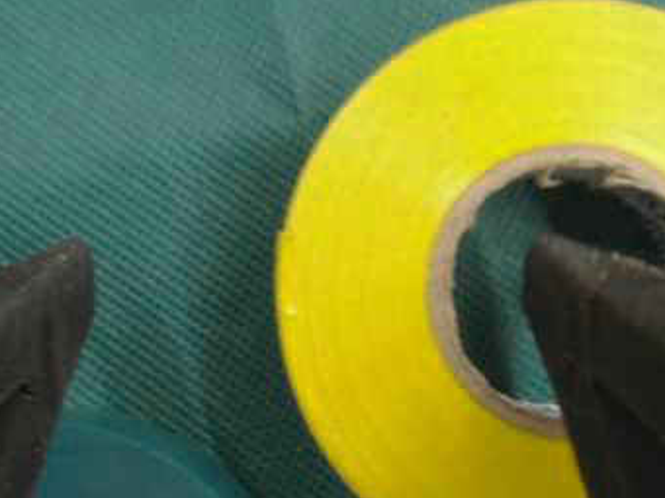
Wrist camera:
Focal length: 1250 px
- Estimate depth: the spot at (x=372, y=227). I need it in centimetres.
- 15.4 centimetres
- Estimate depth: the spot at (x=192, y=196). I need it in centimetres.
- 17.4 centimetres
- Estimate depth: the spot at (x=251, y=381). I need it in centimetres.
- 17.3 centimetres
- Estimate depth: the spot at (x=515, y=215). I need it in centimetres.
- 17.4 centimetres
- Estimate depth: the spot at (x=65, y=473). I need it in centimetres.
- 15.5 centimetres
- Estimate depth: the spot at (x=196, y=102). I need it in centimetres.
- 17.5 centimetres
